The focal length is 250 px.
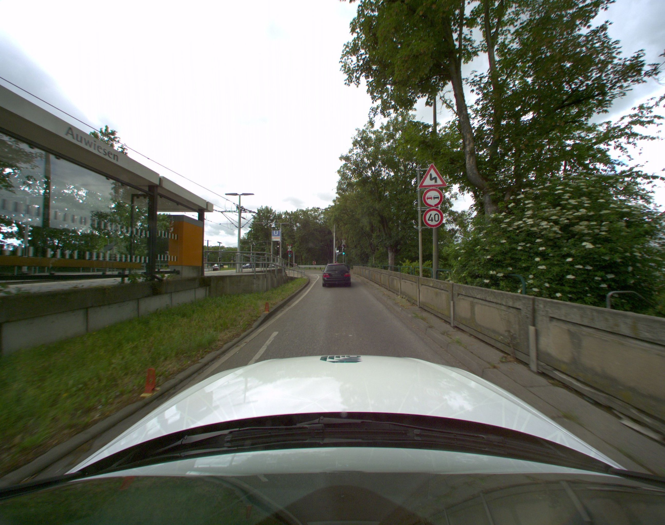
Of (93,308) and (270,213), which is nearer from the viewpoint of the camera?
(93,308)

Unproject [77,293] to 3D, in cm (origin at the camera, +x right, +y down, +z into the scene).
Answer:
(-462, 57, 443)

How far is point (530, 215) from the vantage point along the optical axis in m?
7.40

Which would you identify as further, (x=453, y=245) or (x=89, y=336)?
(x=453, y=245)

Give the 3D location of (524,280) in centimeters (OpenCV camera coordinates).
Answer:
(528, 54, 701)

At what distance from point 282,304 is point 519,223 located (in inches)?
312

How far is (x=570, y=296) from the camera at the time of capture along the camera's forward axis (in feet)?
21.2

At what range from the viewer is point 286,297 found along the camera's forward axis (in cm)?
982

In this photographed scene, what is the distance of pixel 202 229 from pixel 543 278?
1065cm

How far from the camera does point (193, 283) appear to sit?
803 cm

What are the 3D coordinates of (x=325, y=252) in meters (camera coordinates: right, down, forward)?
(-2.85, -2.13, 63.37)

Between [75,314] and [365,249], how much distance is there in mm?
32246

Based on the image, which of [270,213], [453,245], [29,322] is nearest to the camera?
[29,322]

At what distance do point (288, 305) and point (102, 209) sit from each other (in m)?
23.1

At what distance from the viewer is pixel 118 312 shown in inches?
211

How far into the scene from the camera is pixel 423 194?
7571 millimetres

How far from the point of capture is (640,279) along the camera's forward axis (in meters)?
6.23

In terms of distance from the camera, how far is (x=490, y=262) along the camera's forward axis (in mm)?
7726

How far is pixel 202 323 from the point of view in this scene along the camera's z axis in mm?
5381

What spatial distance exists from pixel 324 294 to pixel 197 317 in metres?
6.27

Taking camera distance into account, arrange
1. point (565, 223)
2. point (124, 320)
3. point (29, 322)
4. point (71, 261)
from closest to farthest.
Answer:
1. point (29, 322)
2. point (71, 261)
3. point (124, 320)
4. point (565, 223)

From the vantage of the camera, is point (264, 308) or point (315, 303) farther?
point (315, 303)

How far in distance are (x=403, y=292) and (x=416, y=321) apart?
3.09 metres
